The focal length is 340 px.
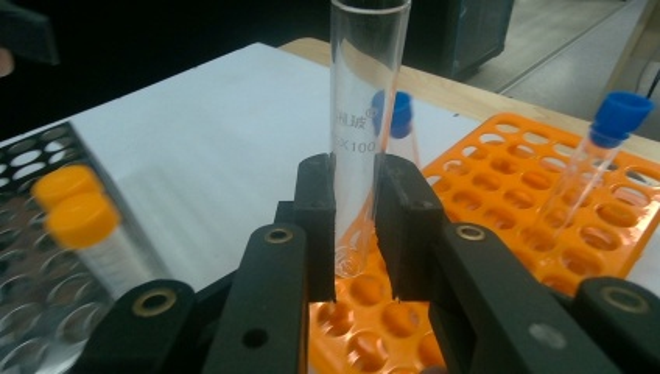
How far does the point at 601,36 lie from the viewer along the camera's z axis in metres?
2.02

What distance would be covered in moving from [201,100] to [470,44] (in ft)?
4.96

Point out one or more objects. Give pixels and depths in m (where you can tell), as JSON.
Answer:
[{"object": "orange rack", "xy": [505, 194], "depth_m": 0.216}, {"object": "clear uncapped test tube", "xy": [361, 141]}]

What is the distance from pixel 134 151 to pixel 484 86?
170.4 cm

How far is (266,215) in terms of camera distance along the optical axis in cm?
29.1

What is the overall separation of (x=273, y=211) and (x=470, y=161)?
164 mm

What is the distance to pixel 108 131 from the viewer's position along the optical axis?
0.42 meters

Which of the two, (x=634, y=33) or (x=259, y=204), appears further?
(x=634, y=33)

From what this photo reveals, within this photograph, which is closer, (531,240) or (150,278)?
(150,278)

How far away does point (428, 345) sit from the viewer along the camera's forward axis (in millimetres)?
155

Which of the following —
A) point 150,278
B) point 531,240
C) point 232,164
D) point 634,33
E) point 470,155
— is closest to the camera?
point 150,278

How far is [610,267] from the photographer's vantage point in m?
0.17

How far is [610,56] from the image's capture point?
181.8 cm

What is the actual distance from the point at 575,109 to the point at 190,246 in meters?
1.74

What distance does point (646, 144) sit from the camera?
33.6 centimetres

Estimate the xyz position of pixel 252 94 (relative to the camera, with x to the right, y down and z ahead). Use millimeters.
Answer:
(-104, -125, 459)

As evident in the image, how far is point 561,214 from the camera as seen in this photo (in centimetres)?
17.6

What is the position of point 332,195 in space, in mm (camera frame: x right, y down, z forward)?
(1, 2, 82)
